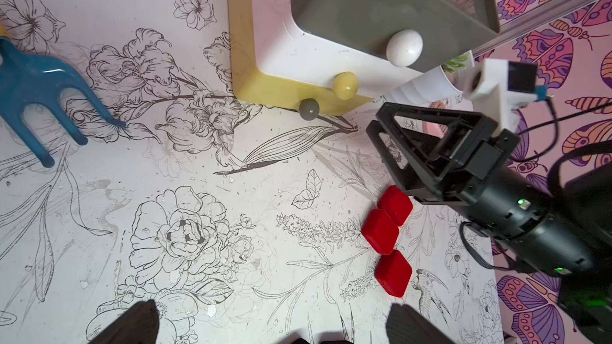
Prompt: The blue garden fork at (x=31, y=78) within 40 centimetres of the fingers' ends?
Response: Yes.

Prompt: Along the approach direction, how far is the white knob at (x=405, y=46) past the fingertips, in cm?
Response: About 18.0 centimetres.

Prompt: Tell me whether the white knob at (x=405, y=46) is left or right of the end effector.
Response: Right.

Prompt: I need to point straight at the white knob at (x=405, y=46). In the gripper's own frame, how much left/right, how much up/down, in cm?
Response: 11.5 centimetres right; 8.5 centimetres up.

